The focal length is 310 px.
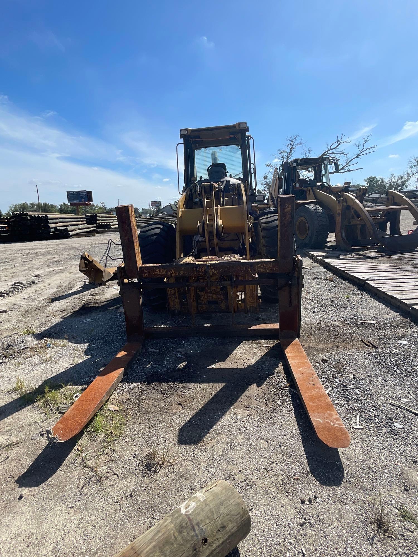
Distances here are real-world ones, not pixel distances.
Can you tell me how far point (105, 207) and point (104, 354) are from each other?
4849cm

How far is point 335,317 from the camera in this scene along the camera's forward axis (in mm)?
4609

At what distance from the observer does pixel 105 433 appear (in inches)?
93.1

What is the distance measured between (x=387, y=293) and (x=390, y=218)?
619 centimetres

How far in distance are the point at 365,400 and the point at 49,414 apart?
105 inches

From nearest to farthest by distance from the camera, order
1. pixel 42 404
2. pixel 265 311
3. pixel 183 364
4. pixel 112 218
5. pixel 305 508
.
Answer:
pixel 305 508 → pixel 42 404 → pixel 183 364 → pixel 265 311 → pixel 112 218

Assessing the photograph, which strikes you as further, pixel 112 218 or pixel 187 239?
pixel 112 218

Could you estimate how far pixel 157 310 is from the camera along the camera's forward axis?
514 centimetres

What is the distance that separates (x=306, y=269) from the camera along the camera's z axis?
779 cm

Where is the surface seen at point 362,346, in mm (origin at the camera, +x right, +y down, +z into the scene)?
(1792, 796, 3650)

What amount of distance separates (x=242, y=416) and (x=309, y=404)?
0.53 m

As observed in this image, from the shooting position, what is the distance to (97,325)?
474 centimetres

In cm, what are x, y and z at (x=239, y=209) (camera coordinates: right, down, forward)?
(48, -107, 488)

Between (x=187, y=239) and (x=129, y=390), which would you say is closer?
(x=129, y=390)

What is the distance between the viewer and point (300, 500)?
178 centimetres

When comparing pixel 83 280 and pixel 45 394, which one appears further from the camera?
pixel 83 280

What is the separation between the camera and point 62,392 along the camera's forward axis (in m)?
2.96

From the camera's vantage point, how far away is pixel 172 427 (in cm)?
242

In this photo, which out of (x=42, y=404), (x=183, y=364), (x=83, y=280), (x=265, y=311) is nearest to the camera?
(x=42, y=404)

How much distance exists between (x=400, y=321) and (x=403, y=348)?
36.6 inches

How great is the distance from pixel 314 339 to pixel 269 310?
3.76 ft

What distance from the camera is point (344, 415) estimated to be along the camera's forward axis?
2.49 m

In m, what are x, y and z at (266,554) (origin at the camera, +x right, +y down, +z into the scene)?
(0.28, 1.34, 1.52)
